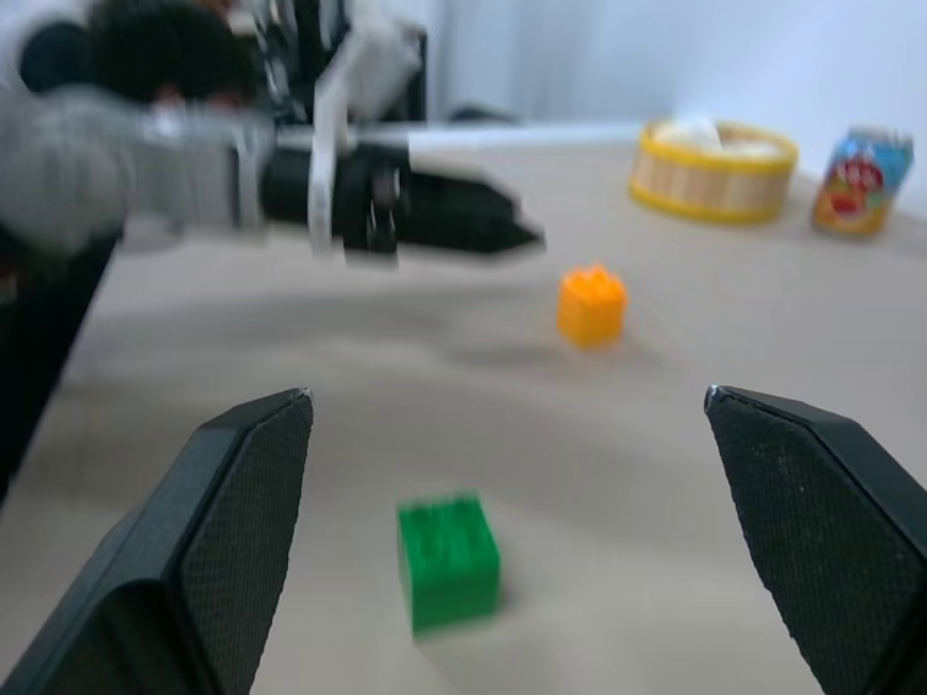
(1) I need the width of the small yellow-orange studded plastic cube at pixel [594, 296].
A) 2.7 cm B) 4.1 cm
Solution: B
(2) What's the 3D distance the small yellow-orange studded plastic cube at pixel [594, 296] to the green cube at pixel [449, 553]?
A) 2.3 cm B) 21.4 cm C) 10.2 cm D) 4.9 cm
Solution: B
